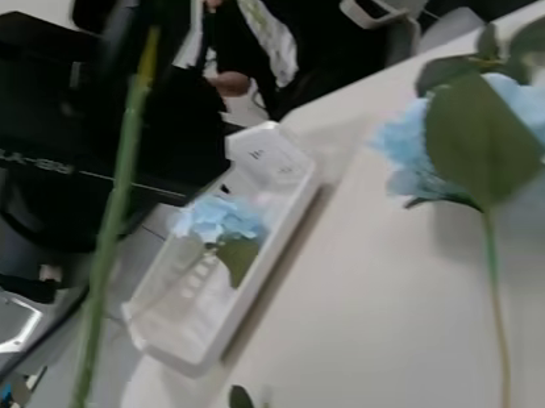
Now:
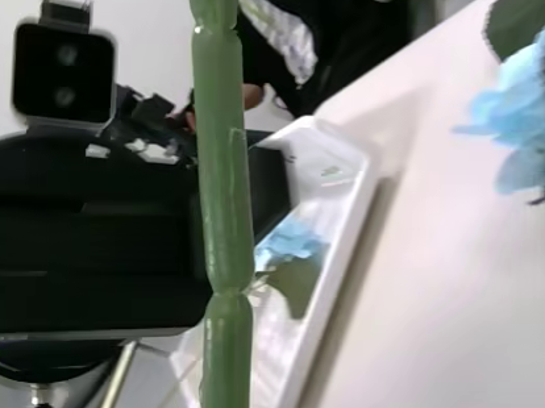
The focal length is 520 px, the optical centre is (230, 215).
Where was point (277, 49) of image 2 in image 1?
[265, 50]
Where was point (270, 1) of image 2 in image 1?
[265, 5]
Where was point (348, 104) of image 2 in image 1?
[311, 117]
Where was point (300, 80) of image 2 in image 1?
[280, 84]
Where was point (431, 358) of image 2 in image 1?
[327, 322]
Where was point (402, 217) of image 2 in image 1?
[331, 217]
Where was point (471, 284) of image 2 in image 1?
[366, 272]
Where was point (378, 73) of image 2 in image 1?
[340, 95]
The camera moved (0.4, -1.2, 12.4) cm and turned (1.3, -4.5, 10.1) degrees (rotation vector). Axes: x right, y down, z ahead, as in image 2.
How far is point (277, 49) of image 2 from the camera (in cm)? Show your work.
Match in image 1: (265, 50)
Lens distortion: small
With the camera's turn undone = (265, 50) rotated by (-1.3, 4.5, -10.1) degrees = (277, 55)
Parallax in y = 55 − 49 = 6 px, too small to triangulate
Depth by eye ≈ 171.4 cm
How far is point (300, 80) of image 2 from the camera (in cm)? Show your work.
Match in image 1: (280, 84)
Lens distortion: small
With the camera's turn undone = (280, 84) rotated by (-1.3, 4.5, -10.1) degrees = (298, 85)
Parallax in y = 85 − 80 = 5 px, too small to triangulate
Depth by eye ≈ 162.5 cm
